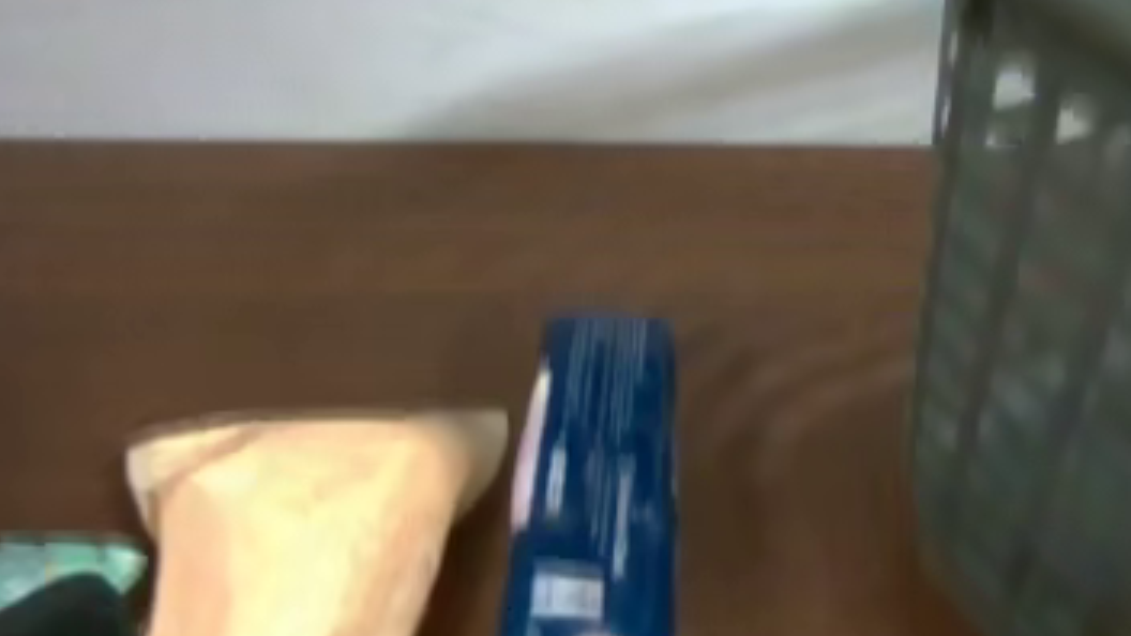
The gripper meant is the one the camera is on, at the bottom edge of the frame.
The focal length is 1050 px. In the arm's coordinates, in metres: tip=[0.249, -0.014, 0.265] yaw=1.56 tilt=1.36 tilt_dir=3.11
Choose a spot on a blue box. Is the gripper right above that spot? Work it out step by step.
Blue box: pixel (586, 583)
Spot straight below the gripper: below the picture
Offset right in the picture ≈ -0.026 m
Offset up in the picture ≈ 0.147 m
Picture right, in the arm's axes = (cos(yaw), sin(yaw)) = (cos(1.56), sin(1.56)) = (0.011, 1.000)
Picture up, in the arm's axes = (-sin(yaw), cos(yaw)) = (-1.000, 0.011)
Move = offset right * picture right + offset up * picture up = -0.026 * (0.011, 1.000) + 0.147 * (-1.000, 0.011) = (-0.147, -0.024) m
New position = tip + move = (0.249, -0.014) + (-0.147, -0.024) = (0.102, -0.038) m
Distance to move = sqrt((-0.147)^2 + (-0.024)^2) = 0.149 m
Lined up (within 0.02 m)? 0.149 >= 0.02, so no
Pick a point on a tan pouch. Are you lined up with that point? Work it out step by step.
Tan pouch: pixel (297, 583)
Spot straight below the gripper: below the picture
Offset right in the picture ≈ -0.135 m
Offset up in the picture ≈ 0.174 m
Picture right, in the arm's axes = (cos(yaw), sin(yaw)) = (cos(1.56), sin(1.56)) = (0.011, 1.000)
Picture up, in the arm's axes = (-sin(yaw), cos(yaw)) = (-1.000, 0.011)
Move = offset right * picture right + offset up * picture up = -0.135 * (0.011, 1.000) + 0.174 * (-1.000, 0.011) = (-0.175, -0.133) m
New position = tip + move = (0.249, -0.014) + (-0.175, -0.133) = (0.074, -0.147) m
Distance to move = sqrt((-0.175)^2 + (-0.133)^2) = 0.220 m
Lined up (within 0.02 m)? 0.220 >= 0.02, so no
